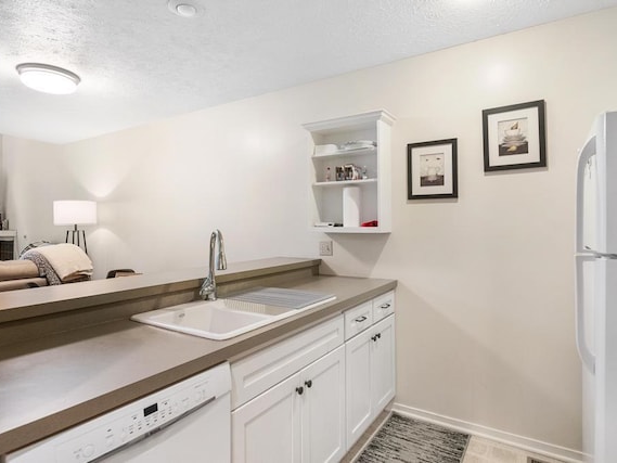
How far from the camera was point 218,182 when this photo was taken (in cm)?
338

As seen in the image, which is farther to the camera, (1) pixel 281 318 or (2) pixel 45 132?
(2) pixel 45 132

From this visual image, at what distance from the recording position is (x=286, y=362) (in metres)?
1.42

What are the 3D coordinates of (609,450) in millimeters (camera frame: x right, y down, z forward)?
(932, 677, 1105)

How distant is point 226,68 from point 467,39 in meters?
1.63

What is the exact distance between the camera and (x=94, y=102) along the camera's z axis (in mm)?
3282

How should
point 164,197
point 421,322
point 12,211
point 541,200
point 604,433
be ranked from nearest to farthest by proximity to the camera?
point 604,433
point 541,200
point 421,322
point 164,197
point 12,211

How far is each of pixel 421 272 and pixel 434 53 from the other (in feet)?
4.77

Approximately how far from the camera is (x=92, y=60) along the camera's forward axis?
8.07 feet

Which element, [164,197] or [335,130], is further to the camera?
[164,197]

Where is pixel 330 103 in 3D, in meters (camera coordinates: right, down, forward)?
(0.17, -1.00, 2.77)

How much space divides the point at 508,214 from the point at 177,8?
219cm

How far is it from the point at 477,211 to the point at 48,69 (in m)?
3.11

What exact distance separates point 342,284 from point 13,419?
1792 mm

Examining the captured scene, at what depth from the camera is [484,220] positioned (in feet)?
7.22

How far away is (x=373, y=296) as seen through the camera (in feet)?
7.05

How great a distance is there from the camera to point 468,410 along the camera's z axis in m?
2.24

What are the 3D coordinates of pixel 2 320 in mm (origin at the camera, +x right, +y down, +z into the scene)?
(-995, 289, 1142)

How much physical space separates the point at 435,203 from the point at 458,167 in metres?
0.26

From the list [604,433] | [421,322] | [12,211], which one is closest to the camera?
[604,433]

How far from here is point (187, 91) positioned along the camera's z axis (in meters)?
3.02

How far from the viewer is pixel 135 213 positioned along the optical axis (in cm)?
400

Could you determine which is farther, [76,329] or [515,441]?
[515,441]
